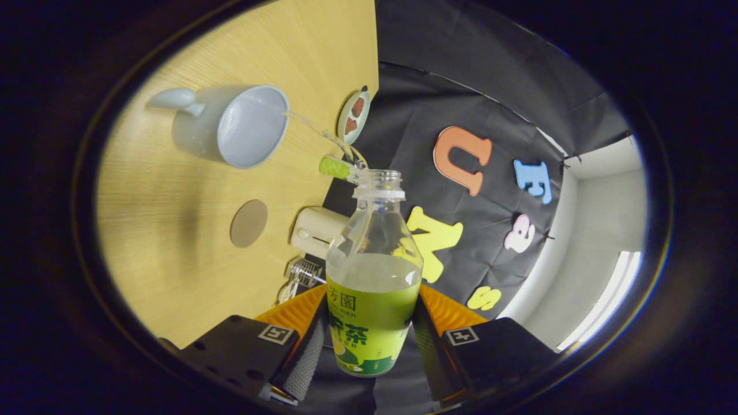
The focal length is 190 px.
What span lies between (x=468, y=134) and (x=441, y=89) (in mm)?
313

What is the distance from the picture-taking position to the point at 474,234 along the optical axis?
82.0 cm

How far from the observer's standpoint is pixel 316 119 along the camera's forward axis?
43.7 centimetres

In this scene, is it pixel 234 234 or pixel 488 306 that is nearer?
pixel 234 234

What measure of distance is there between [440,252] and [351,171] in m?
0.607

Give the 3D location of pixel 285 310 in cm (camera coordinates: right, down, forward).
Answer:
(-5.5, 7.0, 8.9)

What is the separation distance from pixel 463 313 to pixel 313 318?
0.088m

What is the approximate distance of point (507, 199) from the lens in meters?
0.791

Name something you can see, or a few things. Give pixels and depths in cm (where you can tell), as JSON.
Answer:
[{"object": "worktop", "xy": [173, 241]}, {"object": "bottle", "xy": [375, 276], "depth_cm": 9.2}]

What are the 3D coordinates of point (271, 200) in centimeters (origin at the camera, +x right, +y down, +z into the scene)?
(-26.2, -3.1, 42.4)

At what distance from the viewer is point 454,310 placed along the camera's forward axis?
0.089 meters

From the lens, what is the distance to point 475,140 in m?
0.743

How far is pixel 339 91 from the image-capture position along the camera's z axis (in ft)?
1.498

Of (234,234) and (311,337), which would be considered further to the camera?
(234,234)

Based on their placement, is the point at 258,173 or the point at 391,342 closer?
the point at 391,342

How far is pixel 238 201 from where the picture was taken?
0.961 ft

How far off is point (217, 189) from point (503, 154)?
1116 mm

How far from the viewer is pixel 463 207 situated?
31.53 inches
